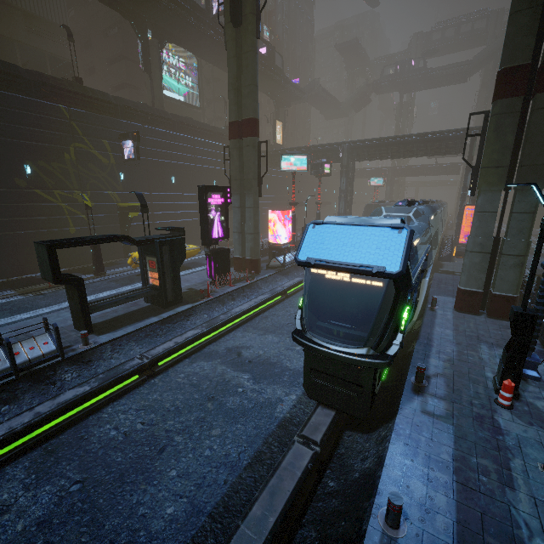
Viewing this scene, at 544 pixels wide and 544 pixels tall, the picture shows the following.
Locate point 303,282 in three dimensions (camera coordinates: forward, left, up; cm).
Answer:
(2061, -235, -81)

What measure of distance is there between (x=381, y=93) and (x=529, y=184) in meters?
71.6

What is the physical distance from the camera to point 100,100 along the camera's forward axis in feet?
73.7

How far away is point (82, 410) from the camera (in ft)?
26.9

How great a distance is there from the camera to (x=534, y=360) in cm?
818

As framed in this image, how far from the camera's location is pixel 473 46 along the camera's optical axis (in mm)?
65812

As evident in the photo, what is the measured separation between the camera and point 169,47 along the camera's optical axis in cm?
3712

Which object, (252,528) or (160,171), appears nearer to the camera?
(252,528)

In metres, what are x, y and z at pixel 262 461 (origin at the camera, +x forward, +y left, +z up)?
(6.83, 0.25, -4.77)

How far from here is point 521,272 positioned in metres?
11.6

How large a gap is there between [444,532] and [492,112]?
14.1 meters

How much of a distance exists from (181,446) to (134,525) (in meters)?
1.86

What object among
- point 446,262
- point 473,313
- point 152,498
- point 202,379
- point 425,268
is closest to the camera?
point 152,498

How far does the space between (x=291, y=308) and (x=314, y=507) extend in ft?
36.5

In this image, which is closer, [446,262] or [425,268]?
[425,268]

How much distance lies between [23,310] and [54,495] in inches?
425

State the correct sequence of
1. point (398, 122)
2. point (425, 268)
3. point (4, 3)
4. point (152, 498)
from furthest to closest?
point (398, 122) → point (4, 3) → point (425, 268) → point (152, 498)

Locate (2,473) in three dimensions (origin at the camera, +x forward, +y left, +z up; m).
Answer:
(6.52, 6.45, -4.84)

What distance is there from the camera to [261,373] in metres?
10.3

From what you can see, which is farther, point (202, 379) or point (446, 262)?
point (446, 262)

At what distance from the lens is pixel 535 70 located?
1046cm

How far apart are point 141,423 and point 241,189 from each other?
49.0ft

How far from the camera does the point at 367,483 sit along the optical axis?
5680mm
